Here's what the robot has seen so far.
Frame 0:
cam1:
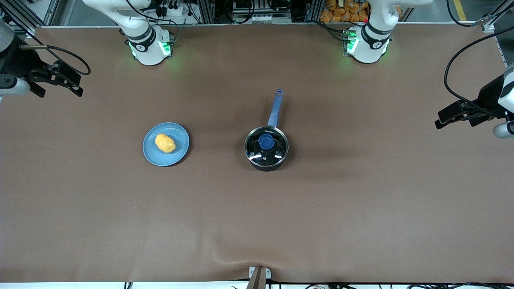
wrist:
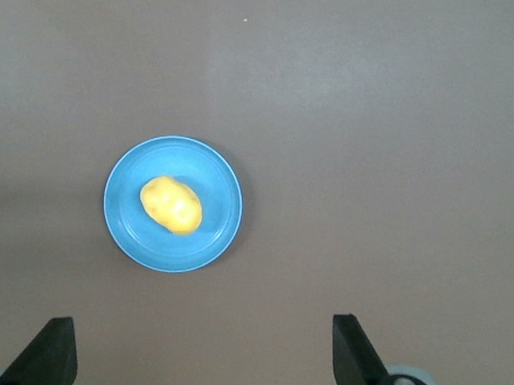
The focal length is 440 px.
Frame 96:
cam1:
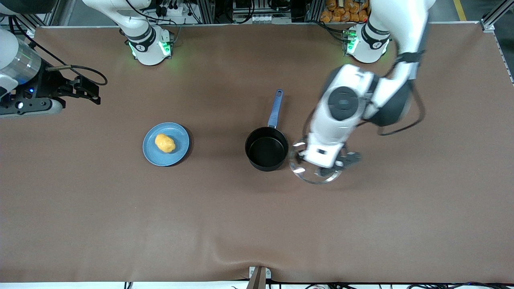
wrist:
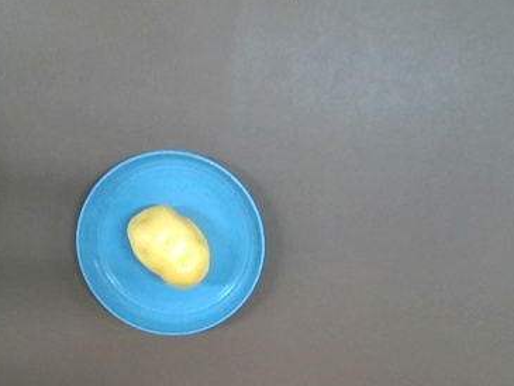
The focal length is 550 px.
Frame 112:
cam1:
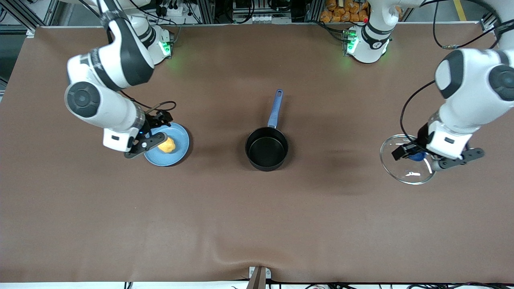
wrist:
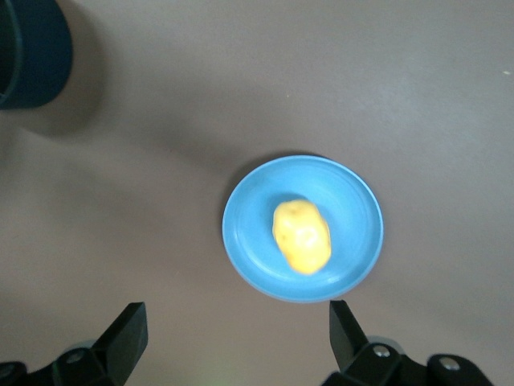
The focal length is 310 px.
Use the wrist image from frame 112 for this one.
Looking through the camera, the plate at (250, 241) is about 41.0 centimeters away.
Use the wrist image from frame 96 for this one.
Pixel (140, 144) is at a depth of 56.8 centimeters.
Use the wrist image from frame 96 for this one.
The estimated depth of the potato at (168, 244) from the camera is 52.9 centimeters.
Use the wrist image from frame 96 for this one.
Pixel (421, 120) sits 56.9 centimeters from the camera.
